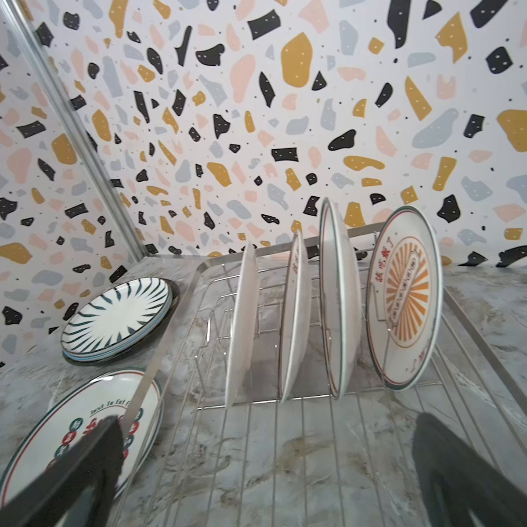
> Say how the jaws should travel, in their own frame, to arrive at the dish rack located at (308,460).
Right by 1.7 inches, down by 8.7 inches, forward by 4.9 inches
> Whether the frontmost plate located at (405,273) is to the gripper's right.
Yep
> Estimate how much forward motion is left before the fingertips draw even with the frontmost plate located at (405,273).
Approx. 8.9 inches
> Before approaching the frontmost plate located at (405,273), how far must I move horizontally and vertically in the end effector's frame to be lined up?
Right by 6.2 inches, down by 2.8 inches
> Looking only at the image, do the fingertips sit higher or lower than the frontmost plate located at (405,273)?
Lower
